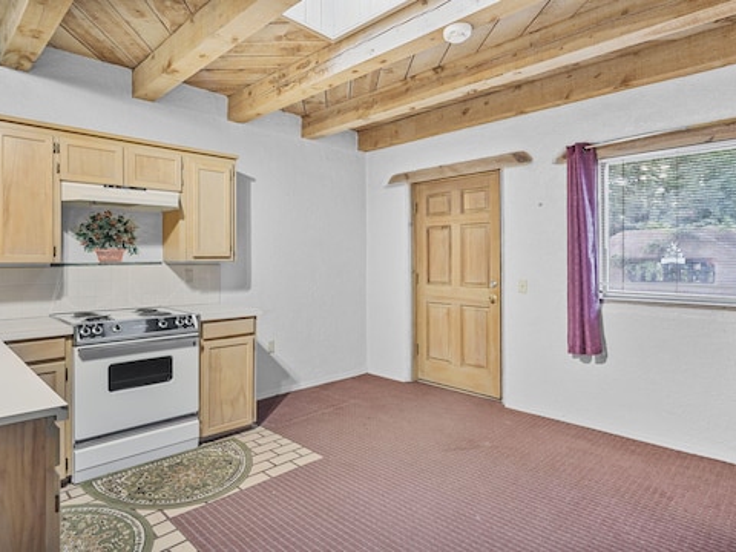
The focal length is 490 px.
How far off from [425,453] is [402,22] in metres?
2.66

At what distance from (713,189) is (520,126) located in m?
1.44

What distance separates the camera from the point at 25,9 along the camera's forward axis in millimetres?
2280

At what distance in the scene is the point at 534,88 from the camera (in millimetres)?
4006

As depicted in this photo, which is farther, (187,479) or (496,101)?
(496,101)

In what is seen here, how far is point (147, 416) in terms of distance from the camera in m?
2.92

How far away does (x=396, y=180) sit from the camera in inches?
201

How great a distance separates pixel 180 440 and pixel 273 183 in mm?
2438

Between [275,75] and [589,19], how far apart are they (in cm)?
208

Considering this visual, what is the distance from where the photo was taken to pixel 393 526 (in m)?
2.40

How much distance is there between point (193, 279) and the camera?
12.8 feet

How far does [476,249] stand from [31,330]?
11.7 feet

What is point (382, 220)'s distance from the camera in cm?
535

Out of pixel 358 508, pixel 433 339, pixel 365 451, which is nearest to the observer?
pixel 358 508

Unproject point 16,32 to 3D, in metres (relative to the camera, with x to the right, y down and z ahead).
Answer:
(-1.90, -1.32, 2.48)

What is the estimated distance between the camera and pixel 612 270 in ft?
12.8

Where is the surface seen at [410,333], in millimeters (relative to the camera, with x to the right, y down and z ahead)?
(420, 596, 5152)

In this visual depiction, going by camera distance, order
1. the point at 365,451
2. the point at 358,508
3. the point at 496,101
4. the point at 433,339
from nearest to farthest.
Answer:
the point at 358,508 → the point at 365,451 → the point at 496,101 → the point at 433,339

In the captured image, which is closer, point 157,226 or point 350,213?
point 157,226

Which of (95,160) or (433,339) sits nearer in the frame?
(95,160)

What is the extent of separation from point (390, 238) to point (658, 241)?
2418 millimetres

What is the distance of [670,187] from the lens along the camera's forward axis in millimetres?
3605

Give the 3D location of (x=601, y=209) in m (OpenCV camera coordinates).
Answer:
(1.75, -0.50, 3.91)
